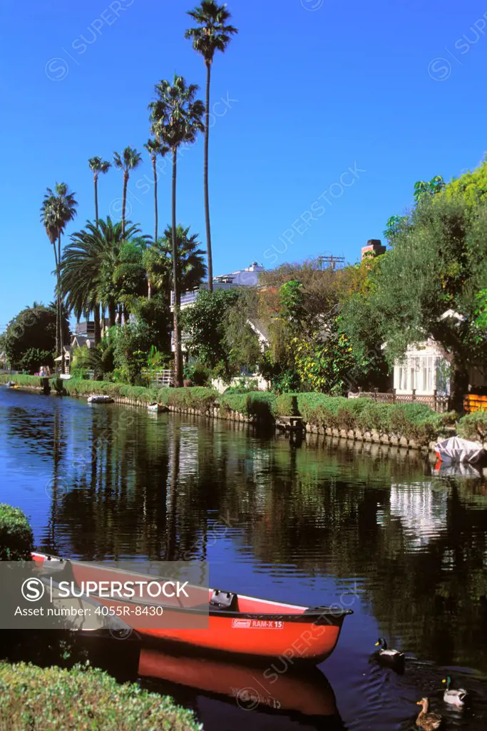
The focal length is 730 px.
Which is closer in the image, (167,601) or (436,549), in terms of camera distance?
(167,601)

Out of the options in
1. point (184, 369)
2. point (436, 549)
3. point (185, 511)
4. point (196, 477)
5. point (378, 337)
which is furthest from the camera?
point (184, 369)

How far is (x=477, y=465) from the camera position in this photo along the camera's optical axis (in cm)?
2908

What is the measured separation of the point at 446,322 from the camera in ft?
118

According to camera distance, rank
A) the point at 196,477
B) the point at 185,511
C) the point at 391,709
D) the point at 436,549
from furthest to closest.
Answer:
the point at 196,477
the point at 185,511
the point at 436,549
the point at 391,709

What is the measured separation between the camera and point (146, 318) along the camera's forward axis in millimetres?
75750

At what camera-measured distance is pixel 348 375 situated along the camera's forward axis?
153 feet

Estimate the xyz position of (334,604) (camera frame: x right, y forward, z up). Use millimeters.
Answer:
(1499, 12016, -3918)

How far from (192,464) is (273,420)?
20325mm

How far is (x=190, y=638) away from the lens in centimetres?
930

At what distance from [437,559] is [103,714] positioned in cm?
1105

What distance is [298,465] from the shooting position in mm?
29359

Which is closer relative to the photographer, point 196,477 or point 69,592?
point 69,592

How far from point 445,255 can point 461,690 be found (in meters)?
28.6

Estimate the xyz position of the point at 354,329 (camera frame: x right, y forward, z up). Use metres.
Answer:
(6.57, 43.50, 2.14)

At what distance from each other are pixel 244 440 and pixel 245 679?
30125 mm

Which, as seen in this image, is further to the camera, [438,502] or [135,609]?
[438,502]

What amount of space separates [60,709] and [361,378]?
43254mm

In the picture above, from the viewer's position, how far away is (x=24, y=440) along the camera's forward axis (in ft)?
122

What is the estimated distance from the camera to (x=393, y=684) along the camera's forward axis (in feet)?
29.8

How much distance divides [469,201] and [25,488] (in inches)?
1032

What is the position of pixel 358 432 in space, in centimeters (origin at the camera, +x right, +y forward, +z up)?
(611, 3894, -355)

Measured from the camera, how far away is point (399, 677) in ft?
30.5
